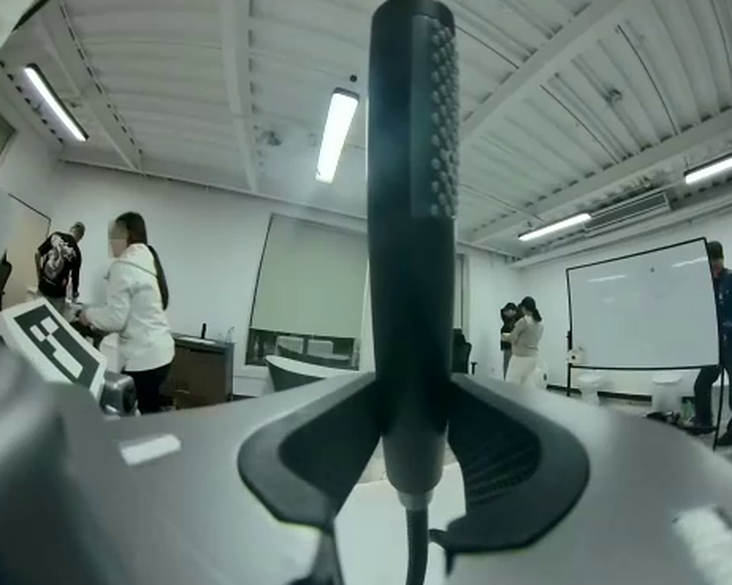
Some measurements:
Depth comparison of point [273, 203] and point [480, 42]: the farther is point [273, 203].
Of point [317, 225] and point [560, 178], the one in front from the camera's view is point [560, 178].
A straight line from point [273, 203] to point [596, 225] would be 4.63 metres long.
In camera coordinates, point [241, 148] has a depth of 2.05 metres.
Point [596, 225] sits 2.24 metres from the camera.
The z-distance from the camera to point [564, 127] is 1.27 metres.
Between point [241, 148] and point [480, 42], the distance is 2.24 metres.
